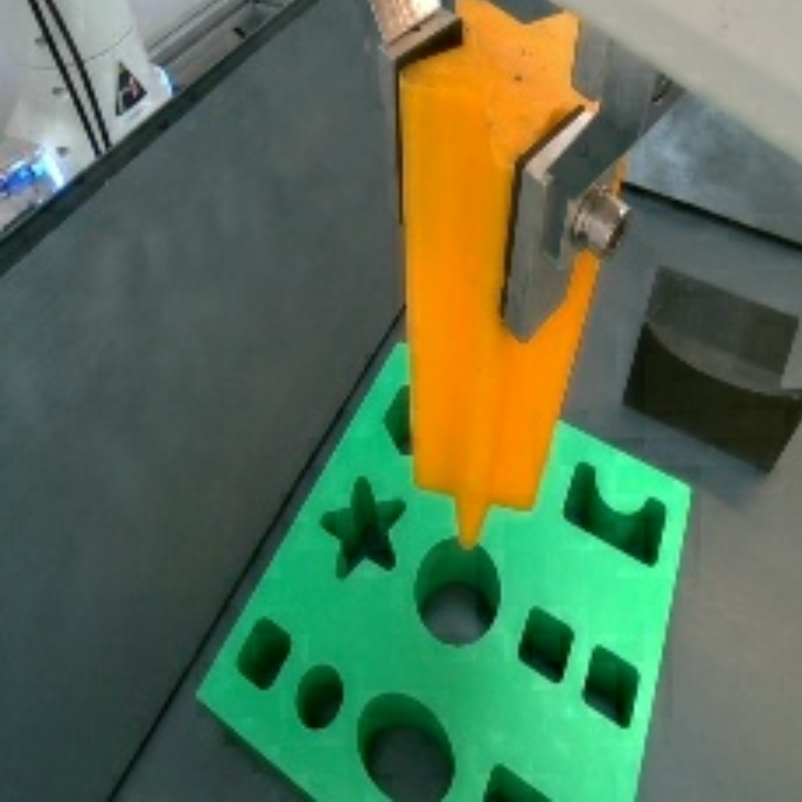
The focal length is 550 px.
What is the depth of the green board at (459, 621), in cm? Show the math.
Actual span ≈ 22.8 cm
Edges: (288, 536), (649, 716)
Span in the image = √((649 - 288)² + (716 - 536)²) = 403 px
Depth = focal length × actual span / span in the image = 550 × 22.8 / 403 = 31.1 cm
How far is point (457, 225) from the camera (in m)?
0.141
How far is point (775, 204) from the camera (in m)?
0.559
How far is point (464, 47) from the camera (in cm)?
13.5
